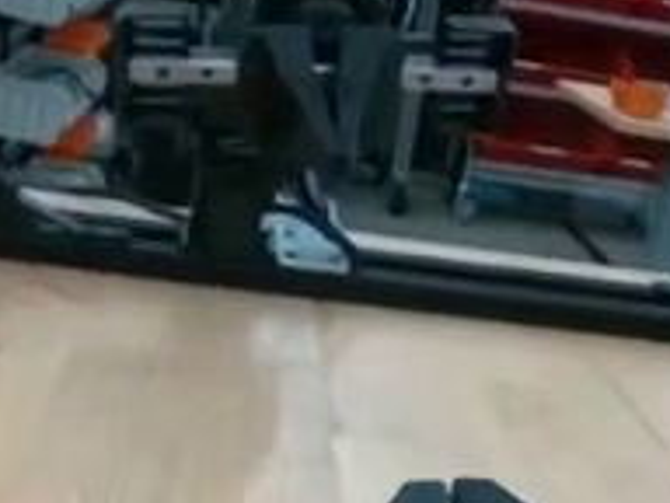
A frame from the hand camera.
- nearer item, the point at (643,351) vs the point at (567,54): point at (643,351)
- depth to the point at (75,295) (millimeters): 686
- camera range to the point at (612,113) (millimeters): 2507
